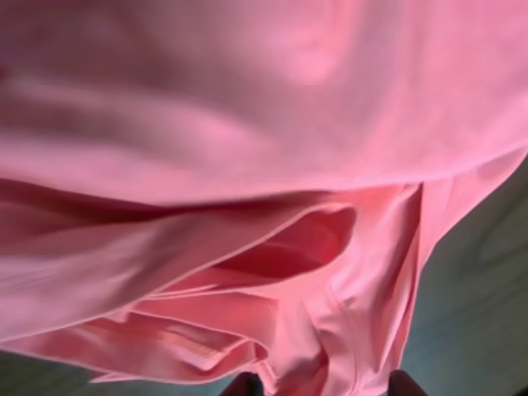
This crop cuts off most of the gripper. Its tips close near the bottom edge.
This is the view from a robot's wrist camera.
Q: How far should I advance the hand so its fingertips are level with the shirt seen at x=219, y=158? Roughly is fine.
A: 7 centimetres in the pointing direction.
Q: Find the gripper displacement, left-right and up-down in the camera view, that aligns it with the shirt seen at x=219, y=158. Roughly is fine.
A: Shift it 3 centimetres left and 3 centimetres up.
